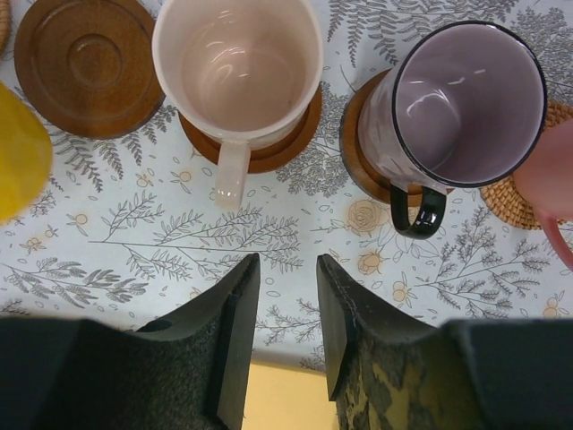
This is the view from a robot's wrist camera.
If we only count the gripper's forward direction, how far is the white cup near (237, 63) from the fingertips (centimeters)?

17.5

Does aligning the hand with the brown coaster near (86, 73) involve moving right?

No

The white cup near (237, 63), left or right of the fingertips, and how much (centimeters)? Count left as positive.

3.9

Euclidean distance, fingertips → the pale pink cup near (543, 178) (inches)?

8.3

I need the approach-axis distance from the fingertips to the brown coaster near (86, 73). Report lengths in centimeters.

16.6

